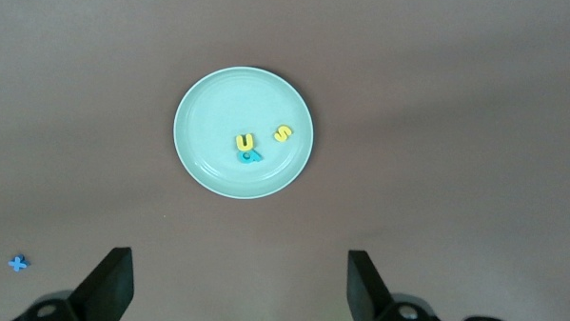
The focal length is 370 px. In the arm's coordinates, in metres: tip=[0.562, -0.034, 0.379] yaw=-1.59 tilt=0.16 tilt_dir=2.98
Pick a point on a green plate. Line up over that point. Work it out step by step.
Green plate: pixel (200, 151)
Where the gripper would land: (263, 94)
Error right in the picture ~ -0.094 m
Error up in the picture ~ -0.087 m
Picture right, in the arm's axes = (cos(yaw), sin(yaw)) = (cos(-1.59), sin(-1.59)) = (-0.019, -1.000)
Picture up, in the arm's axes = (-sin(yaw), cos(yaw)) = (1.000, -0.019)
Move = error right * picture right + error up * picture up = -0.094 * (-0.019, -1.000) + (-0.087) * (1.000, -0.019) = (-0.085, 0.096) m
Target = tip + move = (0.562, -0.034) + (-0.085, 0.096) = (0.477, 0.062) m
Distance to move = sqrt((-0.085)**2 + 0.096**2) = 0.128 m
Lined up to begin with (within 0.02 m)? 0.128 >= 0.02, so no
